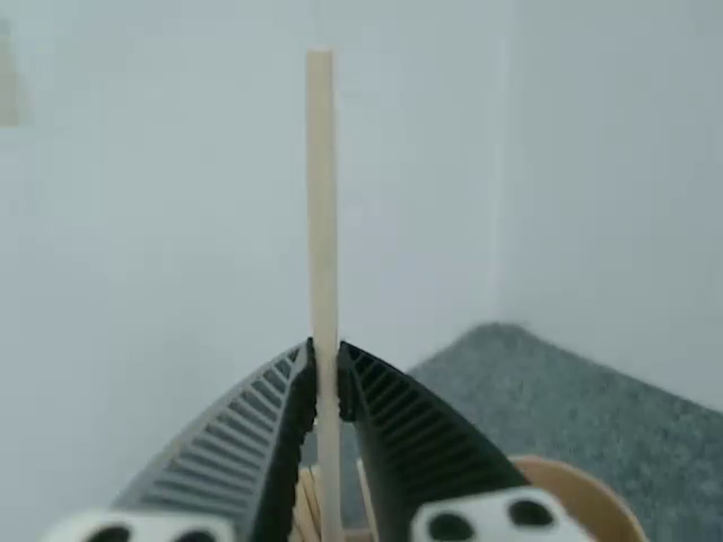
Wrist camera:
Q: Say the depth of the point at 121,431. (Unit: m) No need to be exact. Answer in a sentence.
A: The estimated depth of the point at 121,431 from the camera is 0.38 metres.
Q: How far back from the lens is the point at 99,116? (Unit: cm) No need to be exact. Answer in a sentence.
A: From where the picture was taken, the point at 99,116 is about 32 centimetres away.
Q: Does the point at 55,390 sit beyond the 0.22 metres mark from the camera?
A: Yes.
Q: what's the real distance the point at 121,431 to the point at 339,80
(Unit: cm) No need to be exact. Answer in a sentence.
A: The vector from the point at 121,431 to the point at 339,80 has a length of 33 centimetres.
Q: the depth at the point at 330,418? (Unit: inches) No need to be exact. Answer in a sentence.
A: Seen from the camera, the point at 330,418 lies at a depth of 5 inches.
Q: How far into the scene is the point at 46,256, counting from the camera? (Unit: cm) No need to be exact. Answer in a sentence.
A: The camera sees the point at 46,256 at a depth of 32 centimetres.
